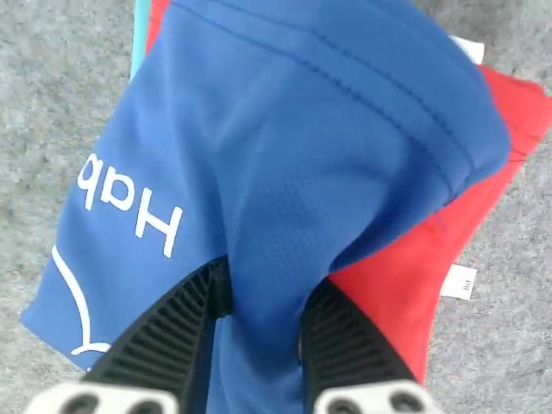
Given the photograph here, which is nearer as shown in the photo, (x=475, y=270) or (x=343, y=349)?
(x=343, y=349)

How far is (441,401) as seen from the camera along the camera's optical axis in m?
0.241

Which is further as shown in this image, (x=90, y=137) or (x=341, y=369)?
(x=90, y=137)

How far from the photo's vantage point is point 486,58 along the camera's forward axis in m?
0.192

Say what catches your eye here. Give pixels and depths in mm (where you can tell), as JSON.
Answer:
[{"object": "red shirt", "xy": [431, 250], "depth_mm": 149}, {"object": "blue shirt", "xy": [285, 147]}]

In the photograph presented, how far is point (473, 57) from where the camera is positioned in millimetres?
166

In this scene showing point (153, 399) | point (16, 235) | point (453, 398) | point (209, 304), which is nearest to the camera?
point (153, 399)

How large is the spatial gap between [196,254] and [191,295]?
0.091ft

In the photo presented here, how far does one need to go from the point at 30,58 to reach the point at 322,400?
0.673ft

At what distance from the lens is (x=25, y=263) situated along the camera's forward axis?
8.43 inches

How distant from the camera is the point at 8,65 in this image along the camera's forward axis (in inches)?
7.43

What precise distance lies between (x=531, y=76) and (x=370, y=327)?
16.9 centimetres

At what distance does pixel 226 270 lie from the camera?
0.124 meters

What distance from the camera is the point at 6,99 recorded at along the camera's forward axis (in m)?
0.192

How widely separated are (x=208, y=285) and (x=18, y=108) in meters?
0.154

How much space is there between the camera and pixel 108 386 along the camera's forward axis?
0.075m

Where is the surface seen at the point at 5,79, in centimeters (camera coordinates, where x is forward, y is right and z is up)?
(19.0, -13.7, 6.3)

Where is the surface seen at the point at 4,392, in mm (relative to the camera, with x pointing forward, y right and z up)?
(235, -171, -114)
